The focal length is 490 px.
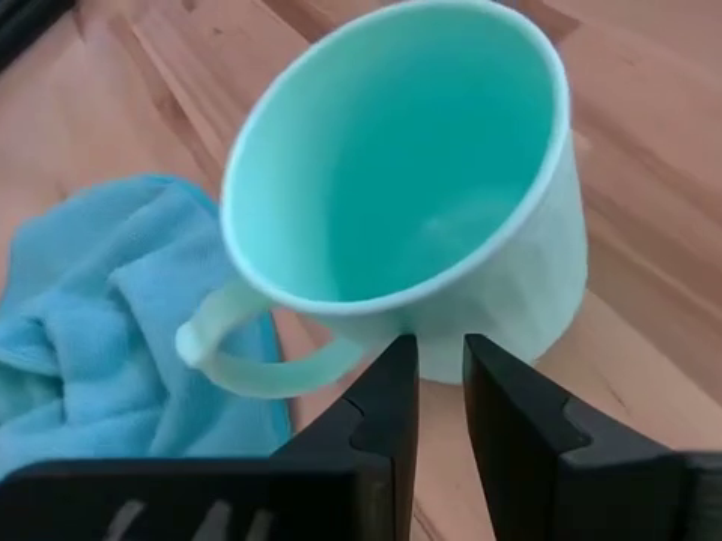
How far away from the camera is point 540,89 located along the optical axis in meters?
0.109

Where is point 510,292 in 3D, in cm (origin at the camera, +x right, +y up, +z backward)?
(3.2, -0.5, -10.1)

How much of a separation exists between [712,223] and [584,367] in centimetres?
6.6

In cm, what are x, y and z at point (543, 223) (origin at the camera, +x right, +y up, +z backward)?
(3.6, 0.9, -9.3)

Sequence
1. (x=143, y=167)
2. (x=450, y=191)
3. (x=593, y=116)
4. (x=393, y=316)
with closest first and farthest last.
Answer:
(x=393, y=316) < (x=450, y=191) < (x=593, y=116) < (x=143, y=167)

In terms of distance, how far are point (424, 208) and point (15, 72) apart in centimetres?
51.2

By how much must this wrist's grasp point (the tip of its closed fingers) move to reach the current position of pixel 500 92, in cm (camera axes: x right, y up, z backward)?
(1.7, 6.5, -1.6)

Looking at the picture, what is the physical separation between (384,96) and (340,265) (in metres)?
0.051

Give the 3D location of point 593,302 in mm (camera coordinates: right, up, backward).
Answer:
(81, -11, -163)

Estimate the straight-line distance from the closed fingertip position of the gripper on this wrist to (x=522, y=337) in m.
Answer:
0.028

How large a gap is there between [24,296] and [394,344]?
293mm

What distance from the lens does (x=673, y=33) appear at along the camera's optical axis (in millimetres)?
190

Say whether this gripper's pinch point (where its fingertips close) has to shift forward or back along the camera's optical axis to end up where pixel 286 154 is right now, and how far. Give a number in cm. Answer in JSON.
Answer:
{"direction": "forward", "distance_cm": 2.5}

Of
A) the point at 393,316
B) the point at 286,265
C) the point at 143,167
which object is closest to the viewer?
the point at 393,316

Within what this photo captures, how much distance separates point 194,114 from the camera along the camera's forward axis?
1.064 feet

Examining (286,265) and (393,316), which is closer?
(393,316)

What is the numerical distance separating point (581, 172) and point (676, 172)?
0.033 meters

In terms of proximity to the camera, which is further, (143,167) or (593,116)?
(143,167)

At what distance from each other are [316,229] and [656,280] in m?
0.114

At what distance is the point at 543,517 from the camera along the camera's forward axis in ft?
0.199

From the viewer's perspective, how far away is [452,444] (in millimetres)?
167

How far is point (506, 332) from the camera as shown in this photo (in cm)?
11.6

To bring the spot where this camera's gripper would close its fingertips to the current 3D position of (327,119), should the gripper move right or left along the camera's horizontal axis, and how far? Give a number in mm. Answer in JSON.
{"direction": "left", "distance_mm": 28}

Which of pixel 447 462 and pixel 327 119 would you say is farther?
pixel 447 462

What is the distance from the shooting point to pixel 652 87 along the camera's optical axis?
18.5 centimetres

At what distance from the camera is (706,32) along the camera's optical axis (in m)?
0.183

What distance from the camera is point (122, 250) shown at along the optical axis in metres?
0.267
